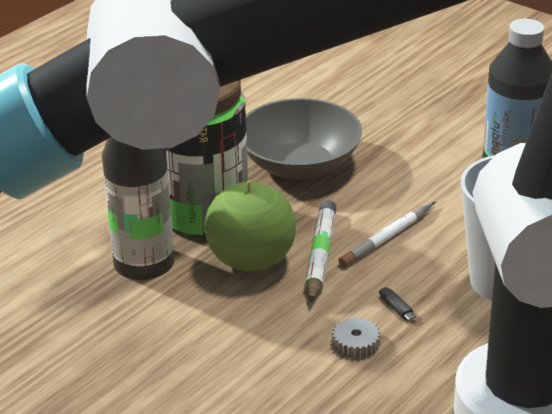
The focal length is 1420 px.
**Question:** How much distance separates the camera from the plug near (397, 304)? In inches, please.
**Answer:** about 45.4 inches

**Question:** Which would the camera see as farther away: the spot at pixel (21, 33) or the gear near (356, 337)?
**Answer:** the spot at pixel (21, 33)

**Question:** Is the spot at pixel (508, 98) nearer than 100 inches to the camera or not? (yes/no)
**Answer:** yes

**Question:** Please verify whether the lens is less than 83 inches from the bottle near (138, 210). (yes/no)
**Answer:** yes

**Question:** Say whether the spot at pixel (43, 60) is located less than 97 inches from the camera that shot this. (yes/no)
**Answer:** yes

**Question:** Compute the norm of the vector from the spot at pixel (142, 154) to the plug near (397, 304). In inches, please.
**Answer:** about 9.4 inches

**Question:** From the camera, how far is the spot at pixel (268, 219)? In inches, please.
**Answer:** about 45.8 inches

